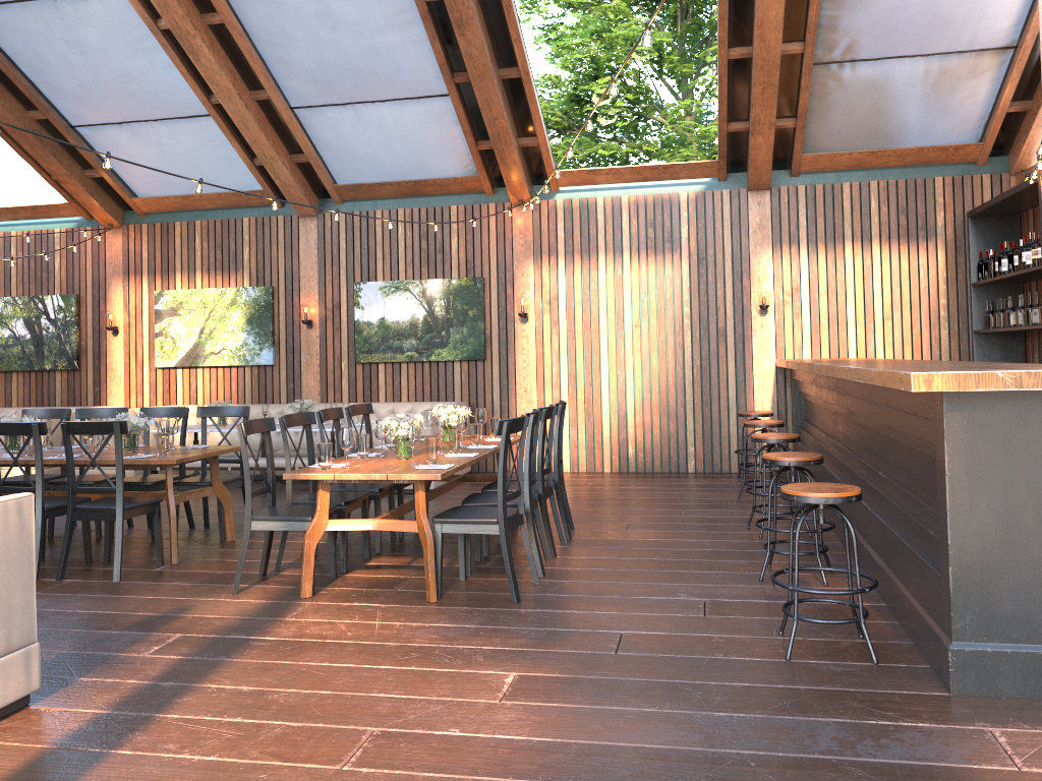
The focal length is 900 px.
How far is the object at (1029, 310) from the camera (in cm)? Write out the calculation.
Edge pixels: (1029, 291), (1029, 325)
Physical size ≈ 31.0 cm
Size in pixels = 325 - 291 = 34 px
Distance = focal length × physical size / size in pixels = 900 × 31.0 / 34 = 820.6 cm
